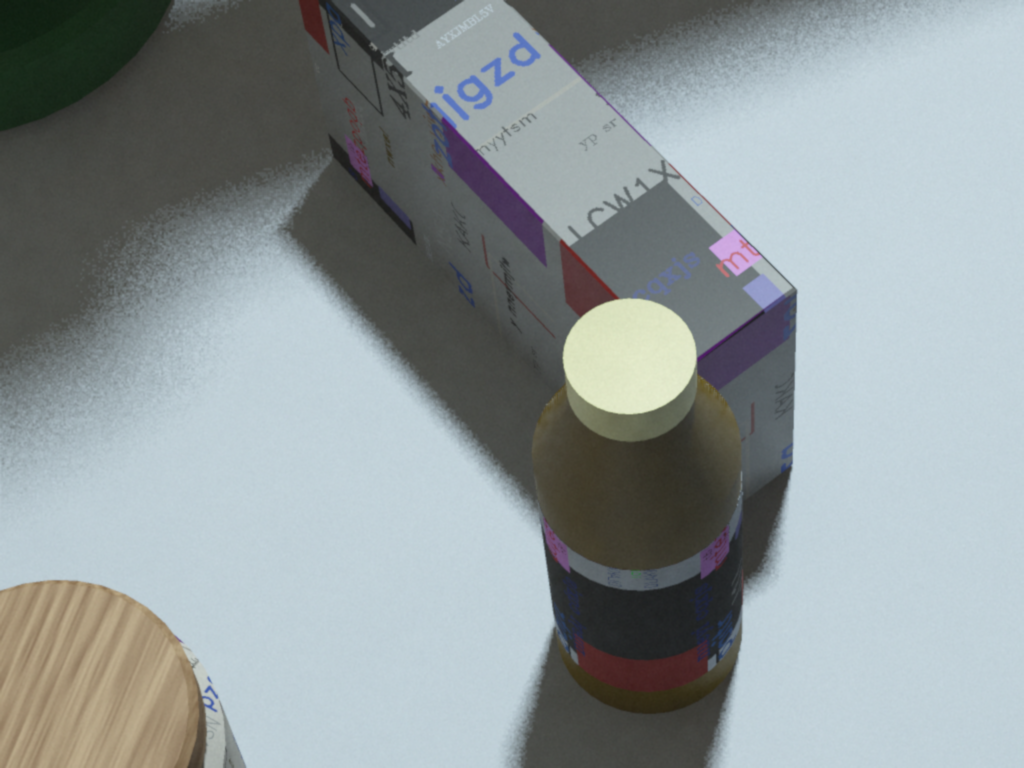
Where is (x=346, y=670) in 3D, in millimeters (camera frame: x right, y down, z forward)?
(-45, 77, 791)

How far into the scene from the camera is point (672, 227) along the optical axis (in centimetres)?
74.0

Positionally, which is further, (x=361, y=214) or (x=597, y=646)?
(x=361, y=214)

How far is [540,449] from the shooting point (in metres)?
0.697

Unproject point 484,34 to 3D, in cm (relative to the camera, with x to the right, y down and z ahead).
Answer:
(-0.7, -9.2, 77.4)

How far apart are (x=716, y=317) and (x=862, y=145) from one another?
0.154 m

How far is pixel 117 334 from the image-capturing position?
0.848 meters

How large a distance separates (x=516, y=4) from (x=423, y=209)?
0.100 m

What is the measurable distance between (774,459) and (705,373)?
0.254 feet

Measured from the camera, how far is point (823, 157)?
861 mm

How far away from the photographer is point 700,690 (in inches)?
30.48

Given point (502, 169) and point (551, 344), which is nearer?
point (502, 169)

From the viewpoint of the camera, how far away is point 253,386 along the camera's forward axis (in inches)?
32.92

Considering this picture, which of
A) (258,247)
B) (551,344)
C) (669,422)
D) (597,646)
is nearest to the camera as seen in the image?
(669,422)

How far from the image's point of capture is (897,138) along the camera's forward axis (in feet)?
2.828

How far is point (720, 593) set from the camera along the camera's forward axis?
734 mm

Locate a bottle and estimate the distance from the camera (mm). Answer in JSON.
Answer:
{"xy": [641, 512], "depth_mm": 684}

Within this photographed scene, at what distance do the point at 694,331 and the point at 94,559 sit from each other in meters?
0.193
